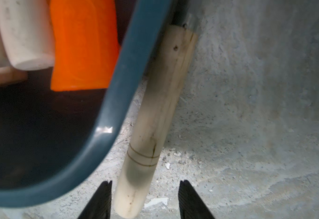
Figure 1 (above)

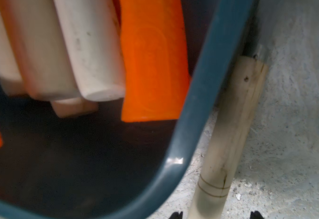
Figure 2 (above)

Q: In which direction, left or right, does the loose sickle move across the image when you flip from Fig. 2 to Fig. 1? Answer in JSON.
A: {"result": "left"}
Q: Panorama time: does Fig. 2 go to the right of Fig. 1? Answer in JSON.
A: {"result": "no"}
